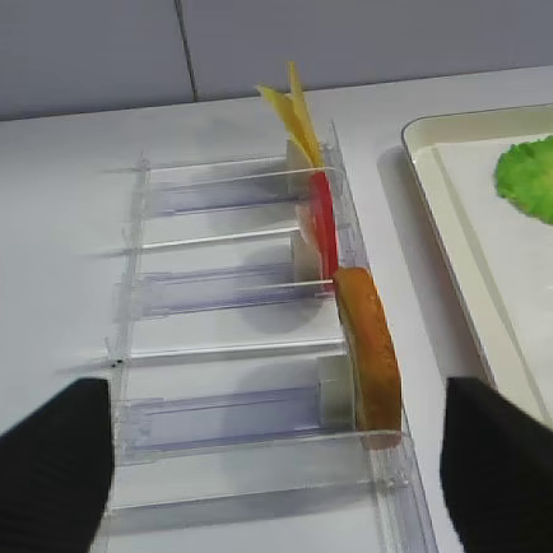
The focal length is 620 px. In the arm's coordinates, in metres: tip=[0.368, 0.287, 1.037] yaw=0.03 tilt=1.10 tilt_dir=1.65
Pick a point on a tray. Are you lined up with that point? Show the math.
Tray: at (535, 280)
Where the gripper would land if it went straight down: below the picture
Gap right in the picture ~ 0.162 m
Gap up in the picture ~ 0.226 m
Picture right, in the arm's axes = (cos(yaw), sin(yaw)) = (cos(0.03), sin(0.03)) = (1.000, 0.030)
Picture up, in the arm's axes = (-sin(yaw), cos(yaw)) = (-0.030, 1.000)
Move = gap right * picture right + gap up * picture up = 0.162 * (1.000, 0.030) + 0.226 * (-0.030, 1.000) = (0.155, 0.231) m
New position = tip + move = (0.368, 0.287) + (0.155, 0.231) = (0.523, 0.518) m
Length of the move = sqrt(0.155**2 + 0.231**2) = 0.278 m
Lined up (within 0.02 m)? 0.278 >= 0.02, so no
